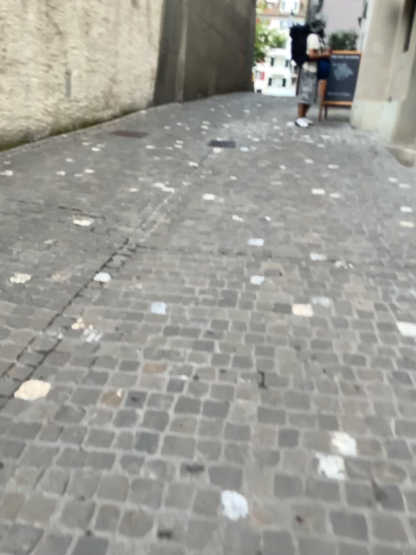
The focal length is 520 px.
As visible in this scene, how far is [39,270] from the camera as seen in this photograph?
9.76 ft

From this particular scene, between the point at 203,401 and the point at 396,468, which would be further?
the point at 203,401

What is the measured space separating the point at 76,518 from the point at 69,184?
138 inches

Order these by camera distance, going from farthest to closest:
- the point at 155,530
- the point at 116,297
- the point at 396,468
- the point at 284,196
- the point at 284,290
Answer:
the point at 284,196 > the point at 284,290 > the point at 116,297 > the point at 396,468 > the point at 155,530

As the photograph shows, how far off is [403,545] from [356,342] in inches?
42.6

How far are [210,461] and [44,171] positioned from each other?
375 centimetres

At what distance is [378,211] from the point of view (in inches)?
173

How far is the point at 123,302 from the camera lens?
8.97ft

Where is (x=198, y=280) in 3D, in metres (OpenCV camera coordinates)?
(-0.06, 0.02, 3.03)

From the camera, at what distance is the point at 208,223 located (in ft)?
12.9

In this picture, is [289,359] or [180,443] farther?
[289,359]

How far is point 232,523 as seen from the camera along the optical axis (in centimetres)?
154

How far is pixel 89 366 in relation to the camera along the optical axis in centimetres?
220

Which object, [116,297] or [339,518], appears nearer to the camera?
[339,518]

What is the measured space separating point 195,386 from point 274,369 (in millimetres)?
363

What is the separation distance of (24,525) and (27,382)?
0.69m

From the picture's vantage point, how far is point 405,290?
301 cm

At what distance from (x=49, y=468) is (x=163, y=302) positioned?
120 centimetres

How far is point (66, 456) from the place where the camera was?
1.74 m

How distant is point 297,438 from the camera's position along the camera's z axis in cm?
186

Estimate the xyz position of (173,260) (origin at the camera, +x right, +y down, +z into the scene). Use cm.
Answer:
(-22, -11, 327)

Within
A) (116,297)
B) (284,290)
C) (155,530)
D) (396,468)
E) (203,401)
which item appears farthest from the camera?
(284,290)

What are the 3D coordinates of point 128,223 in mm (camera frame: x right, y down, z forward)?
(-581, -396, 3824)
